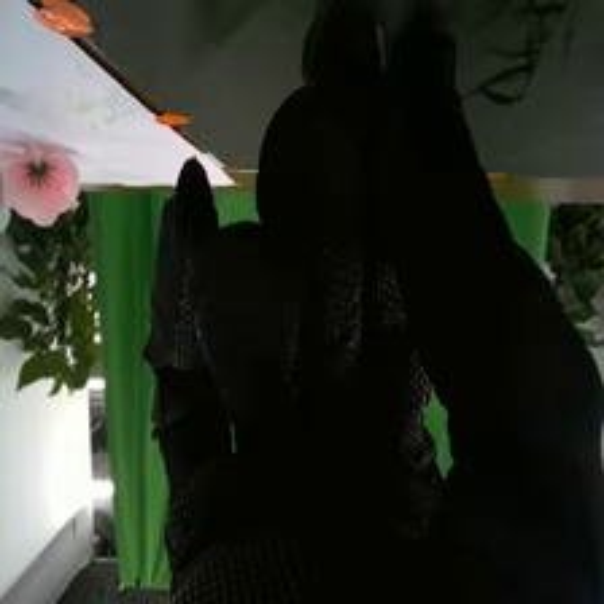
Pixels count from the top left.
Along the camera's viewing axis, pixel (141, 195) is 132.4 centimeters out.
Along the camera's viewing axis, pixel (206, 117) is 18.9 centimeters out.
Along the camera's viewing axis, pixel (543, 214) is 117.1 centimeters out.
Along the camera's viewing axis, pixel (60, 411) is 278.9 centimeters out.
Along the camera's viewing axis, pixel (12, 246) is 229.7 centimeters out.
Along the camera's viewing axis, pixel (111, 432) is 135.6 centimeters out.
